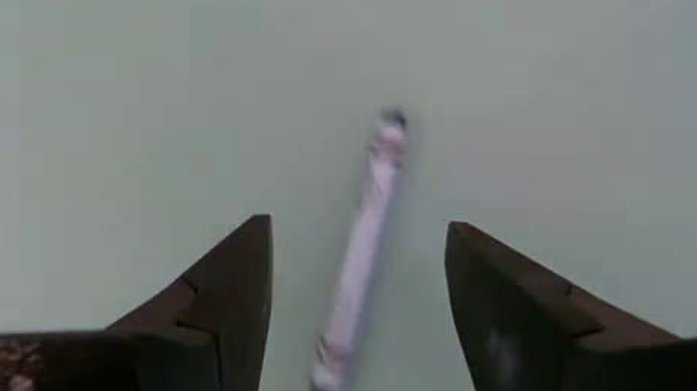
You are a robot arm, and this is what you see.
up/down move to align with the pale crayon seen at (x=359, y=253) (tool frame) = 2.6 centimeters down.
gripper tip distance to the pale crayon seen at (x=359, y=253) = 4.7 centimeters.
